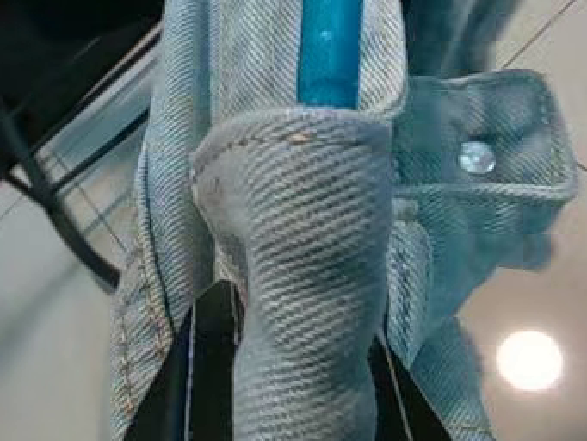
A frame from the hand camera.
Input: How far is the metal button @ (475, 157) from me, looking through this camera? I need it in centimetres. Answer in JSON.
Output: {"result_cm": 13.2}
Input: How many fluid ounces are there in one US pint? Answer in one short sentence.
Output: One US pint is 16 US fluid ounces.
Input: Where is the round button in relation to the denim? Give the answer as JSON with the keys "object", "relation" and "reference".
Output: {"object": "button", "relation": "on", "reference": "denim flap"}
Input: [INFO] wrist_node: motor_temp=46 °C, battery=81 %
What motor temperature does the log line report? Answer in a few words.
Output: 46 °C
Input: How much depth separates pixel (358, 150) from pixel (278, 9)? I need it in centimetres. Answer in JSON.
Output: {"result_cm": 3.5}
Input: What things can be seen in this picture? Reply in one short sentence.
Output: There is light blue denim clothing with a button, a blue cylindrical object, black gripper fingers, a dark thin-framed object and a pale tiled floor.
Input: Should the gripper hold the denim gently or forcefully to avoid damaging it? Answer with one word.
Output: Gently
